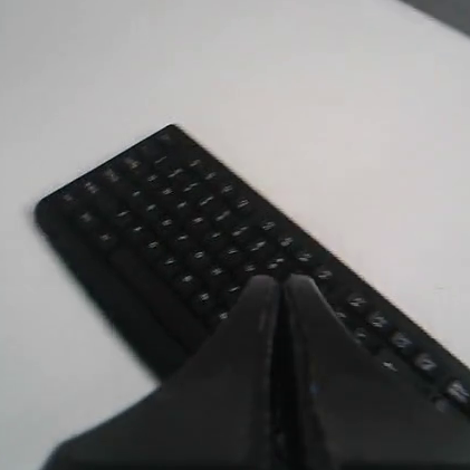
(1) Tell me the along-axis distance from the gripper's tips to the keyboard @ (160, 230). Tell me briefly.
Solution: Looks like 27.3 cm.
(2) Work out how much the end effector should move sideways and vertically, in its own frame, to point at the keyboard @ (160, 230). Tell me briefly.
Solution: Move 8.2 cm to the left and 9.7 cm down.
